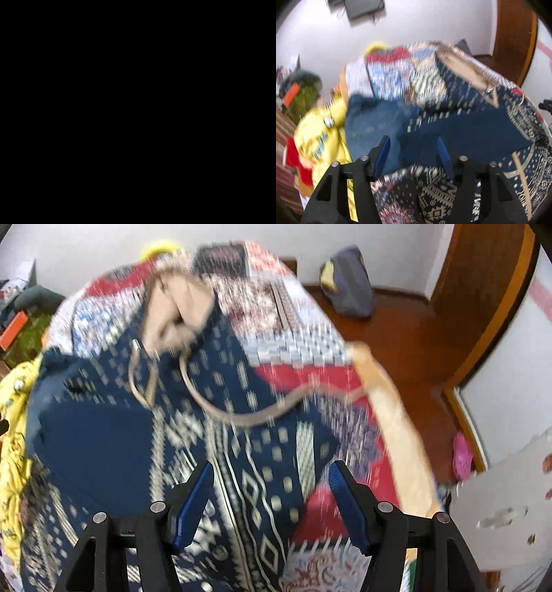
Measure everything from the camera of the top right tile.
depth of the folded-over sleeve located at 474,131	21.5 cm
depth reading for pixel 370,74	38.5 cm
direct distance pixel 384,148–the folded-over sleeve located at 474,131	21.0 cm
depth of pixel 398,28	90.8 cm
